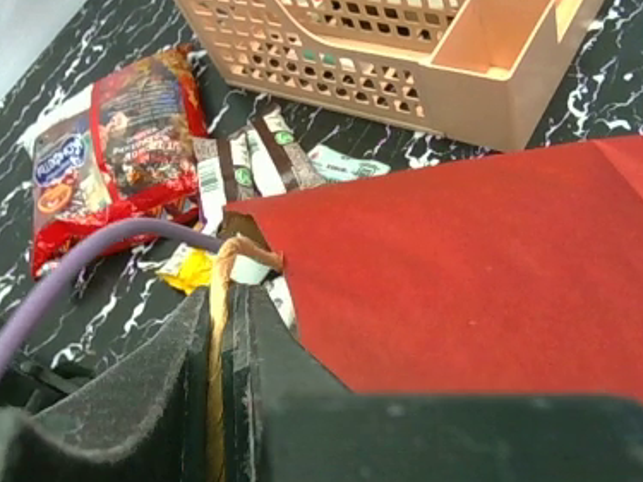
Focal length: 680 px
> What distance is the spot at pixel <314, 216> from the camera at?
approximately 0.313 m
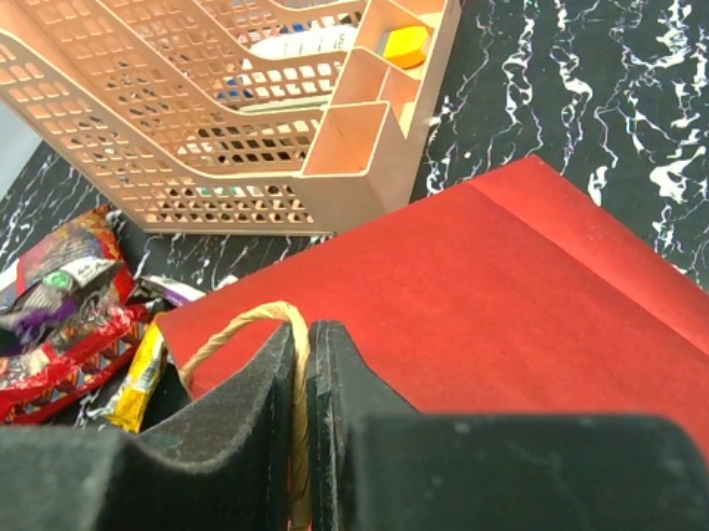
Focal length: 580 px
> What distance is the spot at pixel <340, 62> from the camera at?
approximately 0.584 m
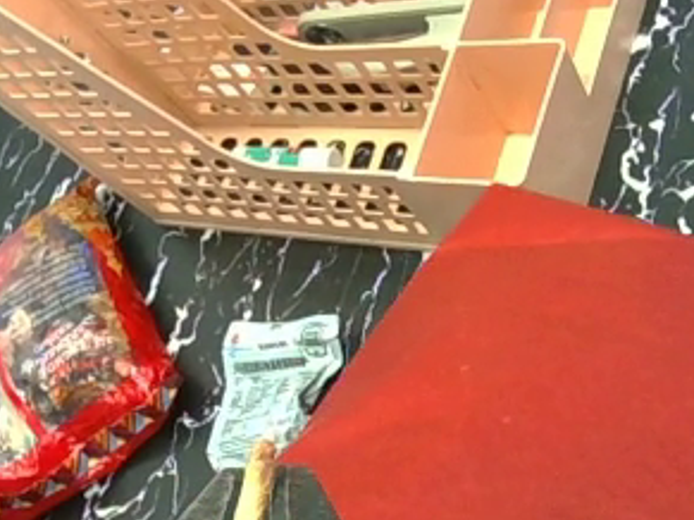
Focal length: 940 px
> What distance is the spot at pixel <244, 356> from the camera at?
approximately 0.604 m
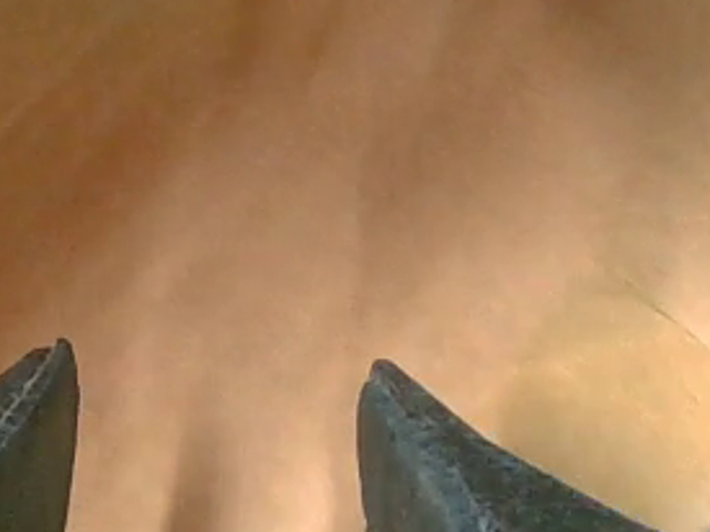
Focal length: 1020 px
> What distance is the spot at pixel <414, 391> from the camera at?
approximately 0.130 m
